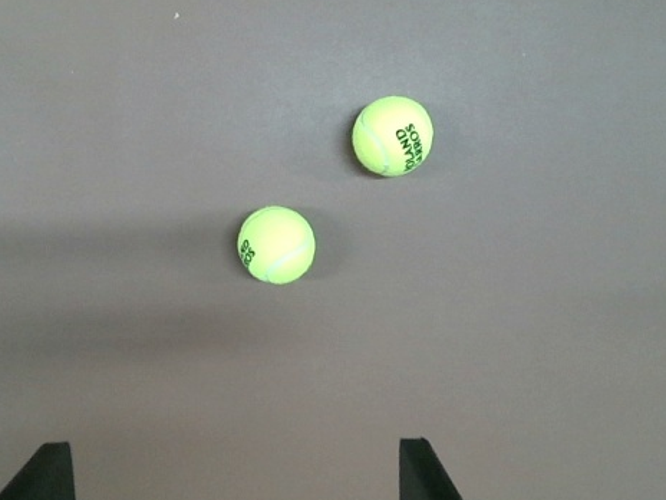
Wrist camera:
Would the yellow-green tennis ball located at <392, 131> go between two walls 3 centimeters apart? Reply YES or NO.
NO
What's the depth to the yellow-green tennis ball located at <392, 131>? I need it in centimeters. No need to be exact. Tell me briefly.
Maybe 45 centimeters.
